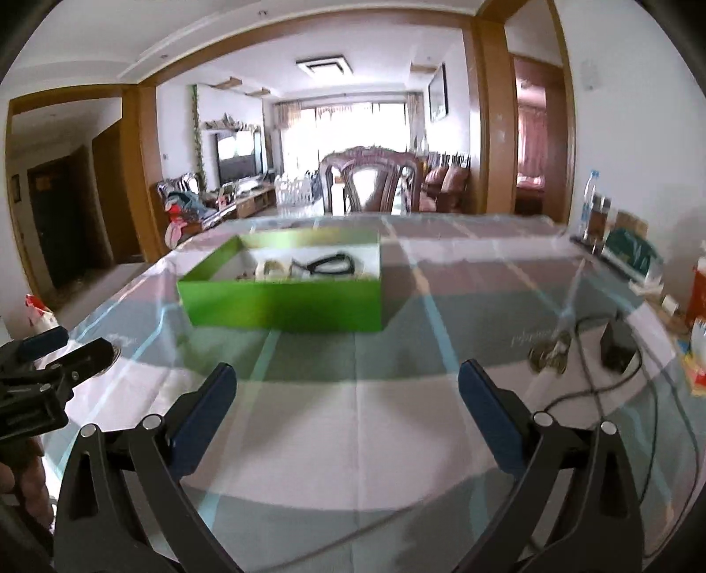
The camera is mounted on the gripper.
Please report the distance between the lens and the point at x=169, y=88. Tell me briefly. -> Maybe 7.5 ft.
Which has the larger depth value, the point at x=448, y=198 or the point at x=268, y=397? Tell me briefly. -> That would be the point at x=448, y=198.
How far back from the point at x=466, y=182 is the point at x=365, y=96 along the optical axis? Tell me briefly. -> 7.8 ft, approximately.
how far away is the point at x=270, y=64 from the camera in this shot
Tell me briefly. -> The camera is 9.5 ft from the point at x=270, y=64.
